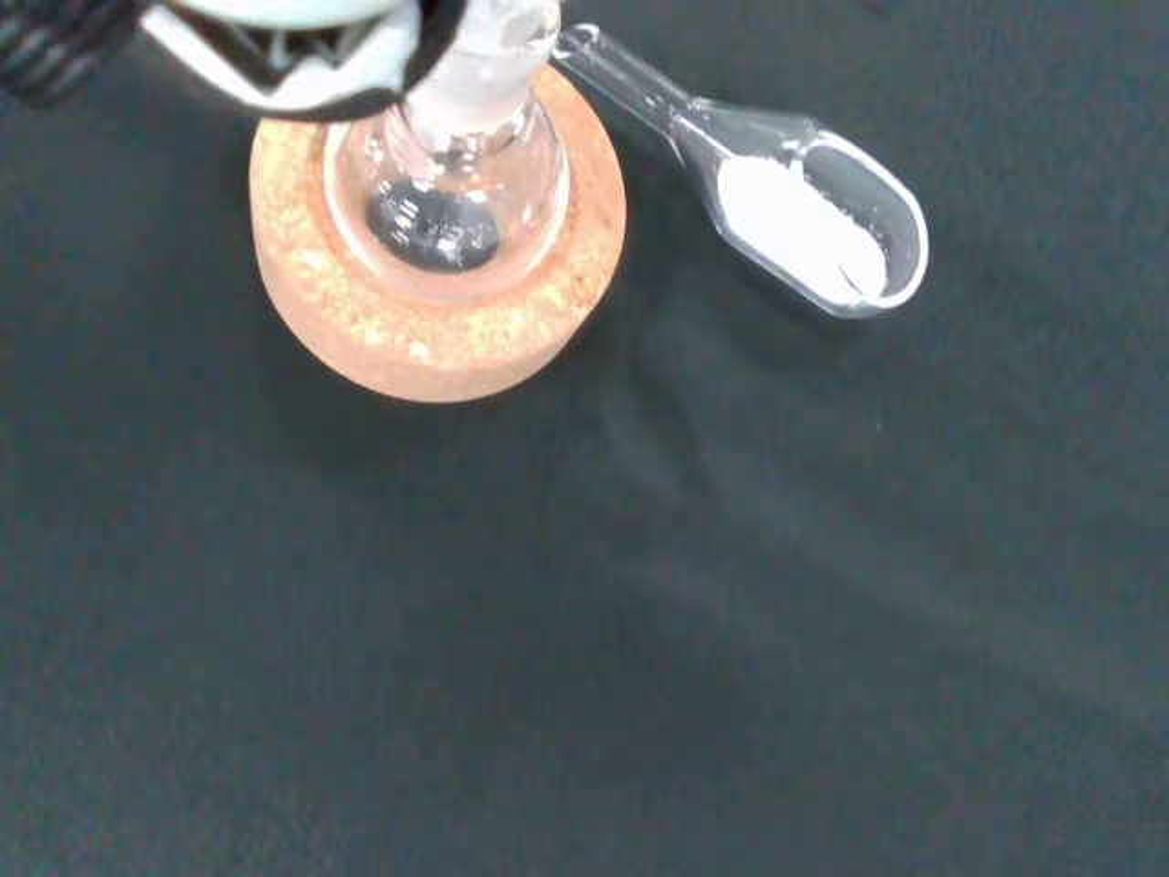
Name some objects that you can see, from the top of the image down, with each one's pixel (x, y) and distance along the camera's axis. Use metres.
- clear glass flask: [457, 190], 0.217 m
- clear plastic scoop: [802, 201], 0.278 m
- white powder: [768, 205], 0.277 m
- cork ring stand: [384, 338], 0.226 m

